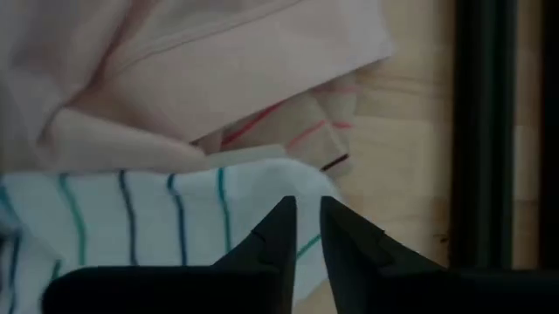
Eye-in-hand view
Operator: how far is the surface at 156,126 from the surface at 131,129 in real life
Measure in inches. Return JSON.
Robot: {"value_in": 0.4}
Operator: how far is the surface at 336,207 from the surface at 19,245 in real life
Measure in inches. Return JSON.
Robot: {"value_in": 5.4}
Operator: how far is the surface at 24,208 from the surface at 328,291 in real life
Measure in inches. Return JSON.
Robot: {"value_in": 5.8}
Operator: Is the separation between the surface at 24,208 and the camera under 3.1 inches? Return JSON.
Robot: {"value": false}
